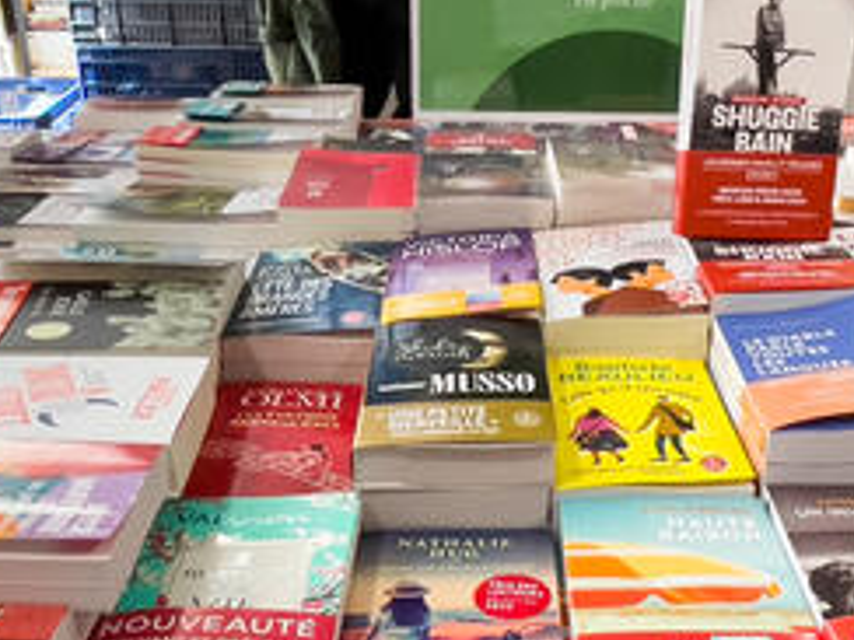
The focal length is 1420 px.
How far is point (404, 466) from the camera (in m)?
0.703
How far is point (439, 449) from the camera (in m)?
0.692
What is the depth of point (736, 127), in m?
0.891
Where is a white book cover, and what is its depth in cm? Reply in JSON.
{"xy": [33, 396], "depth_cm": 70.5}
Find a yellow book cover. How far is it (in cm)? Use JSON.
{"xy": [642, 424], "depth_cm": 75.6}
